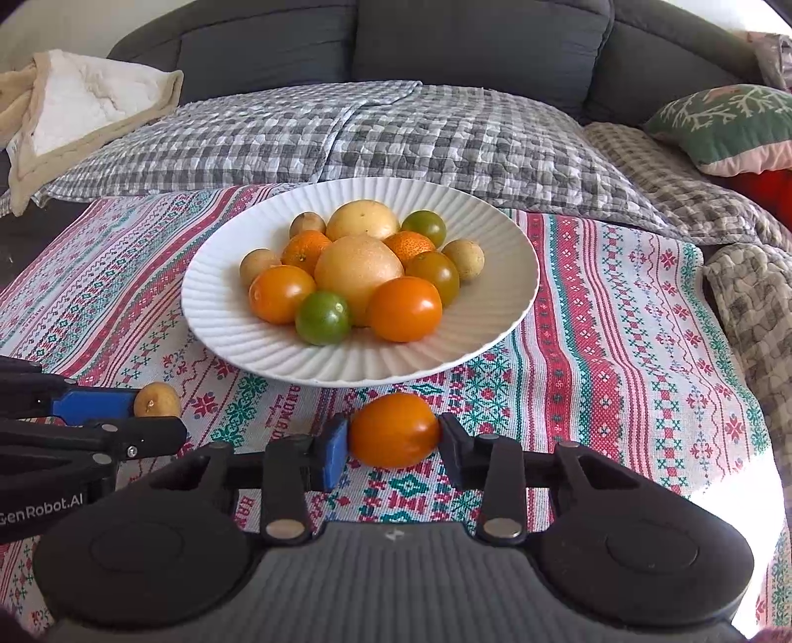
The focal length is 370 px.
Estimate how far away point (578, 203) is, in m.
0.291
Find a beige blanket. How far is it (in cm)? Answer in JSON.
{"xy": [117, 103], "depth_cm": 72.8}
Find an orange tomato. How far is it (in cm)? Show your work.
Location: (394, 432)
Opposite edges: (394, 393), (394, 467)
Apparent span = 467 - 393 = 74 px
Physical span ≈ 3.1 cm
Distance = focal length · physical span / apparent span = 370 · 3.1 / 74 = 15.5 cm
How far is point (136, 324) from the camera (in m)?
0.213
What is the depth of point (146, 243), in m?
0.305
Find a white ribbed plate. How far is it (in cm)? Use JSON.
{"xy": [488, 309], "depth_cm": 18.3}
